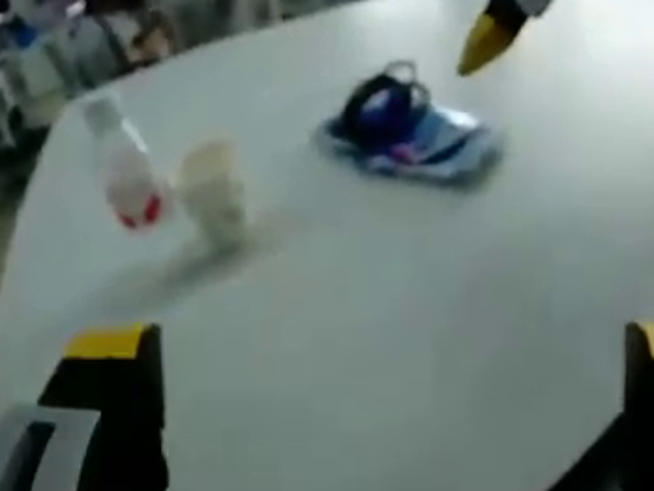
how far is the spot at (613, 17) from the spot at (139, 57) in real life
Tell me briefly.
The 3D distance between the spot at (139, 57) and the spot at (613, 17) comes to 75.9 inches.
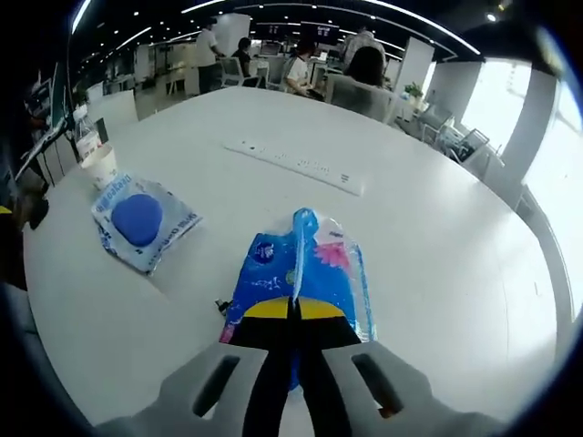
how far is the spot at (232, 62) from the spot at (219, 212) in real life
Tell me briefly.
The 3D distance between the spot at (219, 212) and the spot at (232, 62) comes to 106.6 inches.
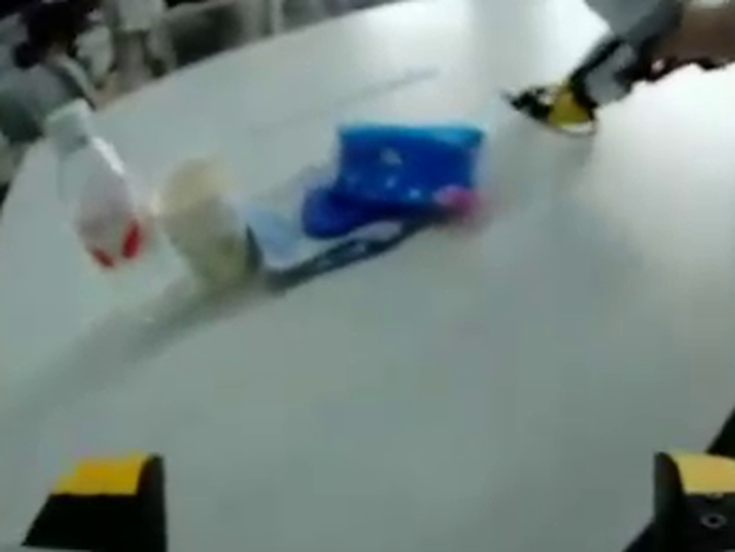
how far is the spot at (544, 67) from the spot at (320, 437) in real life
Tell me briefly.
The 3D distance between the spot at (320, 437) and the spot at (544, 67) comes to 24.8 inches.
